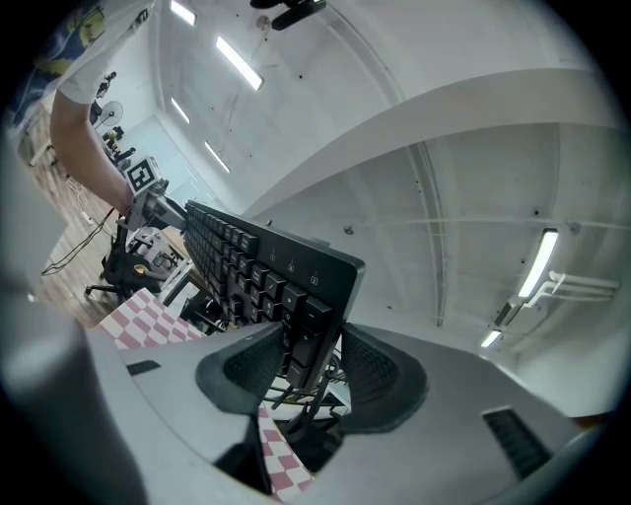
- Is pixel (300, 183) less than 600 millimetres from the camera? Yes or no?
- no
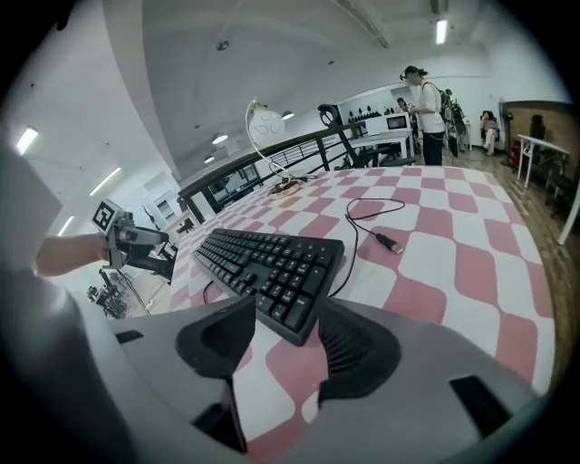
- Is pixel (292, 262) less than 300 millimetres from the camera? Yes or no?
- yes
